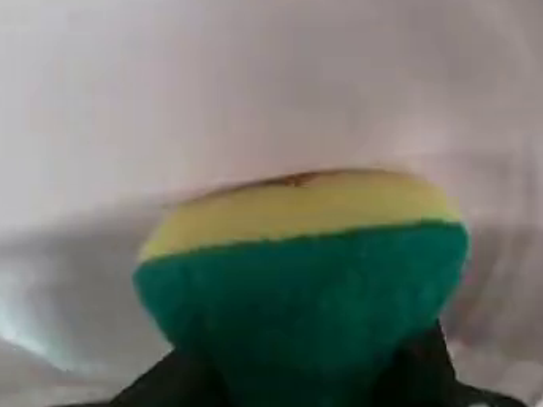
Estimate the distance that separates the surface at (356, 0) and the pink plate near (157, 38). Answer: 4.2 cm
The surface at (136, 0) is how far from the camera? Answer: 12.3 cm
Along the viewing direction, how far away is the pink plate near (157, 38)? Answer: 12.7 cm
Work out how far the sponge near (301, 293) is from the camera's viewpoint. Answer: 12.6 cm
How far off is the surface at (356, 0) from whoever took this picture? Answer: 12.0 cm
